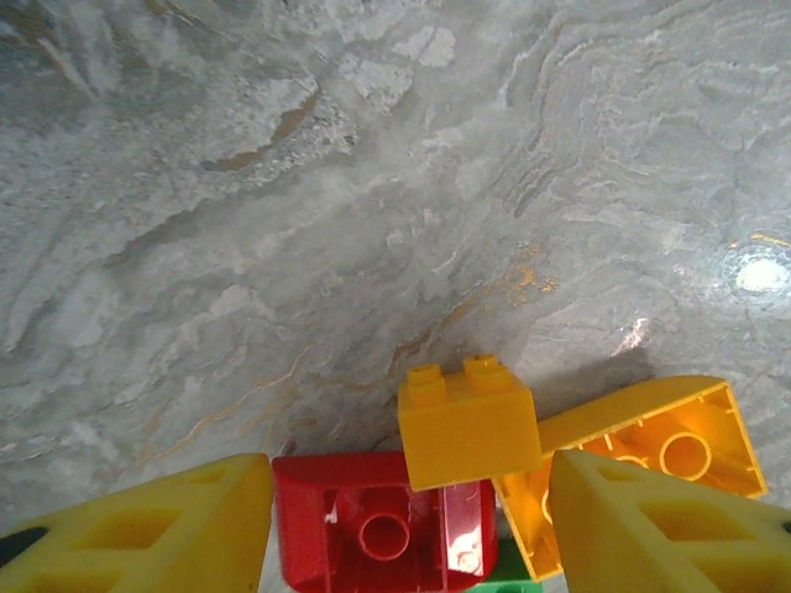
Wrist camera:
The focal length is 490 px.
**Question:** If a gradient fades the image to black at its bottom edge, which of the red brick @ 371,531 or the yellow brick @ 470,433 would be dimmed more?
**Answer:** the red brick

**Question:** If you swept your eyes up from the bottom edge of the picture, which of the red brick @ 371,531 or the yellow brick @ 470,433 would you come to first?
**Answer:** the red brick

